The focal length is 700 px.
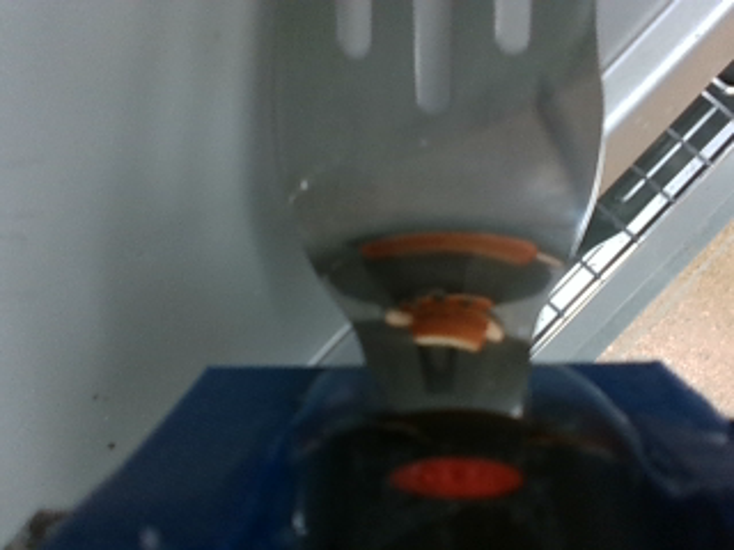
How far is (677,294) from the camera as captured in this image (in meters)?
0.366

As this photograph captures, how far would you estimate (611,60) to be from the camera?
133 mm

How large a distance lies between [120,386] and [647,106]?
0.374 feet

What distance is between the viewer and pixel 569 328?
11.64 inches

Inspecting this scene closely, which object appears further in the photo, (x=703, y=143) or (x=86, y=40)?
(x=703, y=143)

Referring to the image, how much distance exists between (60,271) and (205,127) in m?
0.040

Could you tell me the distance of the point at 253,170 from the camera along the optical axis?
0.449ft

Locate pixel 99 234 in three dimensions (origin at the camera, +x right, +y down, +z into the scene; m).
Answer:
(-0.055, -0.008, 0.138)

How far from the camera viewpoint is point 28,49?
14.4 cm

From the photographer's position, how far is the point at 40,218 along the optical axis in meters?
0.140

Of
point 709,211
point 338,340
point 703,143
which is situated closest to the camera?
point 338,340

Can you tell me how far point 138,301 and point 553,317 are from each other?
18.1cm

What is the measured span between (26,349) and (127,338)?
2.0 cm

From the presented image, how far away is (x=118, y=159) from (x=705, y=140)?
0.207 metres

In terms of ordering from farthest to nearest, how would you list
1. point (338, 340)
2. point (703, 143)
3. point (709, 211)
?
point (709, 211) → point (703, 143) → point (338, 340)

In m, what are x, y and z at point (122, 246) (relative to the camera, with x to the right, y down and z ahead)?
(-0.050, -0.005, 0.138)

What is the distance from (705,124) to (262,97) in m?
0.185

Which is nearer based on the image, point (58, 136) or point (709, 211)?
point (58, 136)

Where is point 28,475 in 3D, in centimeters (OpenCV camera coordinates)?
(-6.7, 3.9, 13.5)

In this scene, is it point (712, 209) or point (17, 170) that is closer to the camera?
point (17, 170)

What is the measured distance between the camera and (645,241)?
11.72 inches

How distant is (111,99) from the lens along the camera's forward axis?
0.142m

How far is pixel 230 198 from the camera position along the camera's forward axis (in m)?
0.137
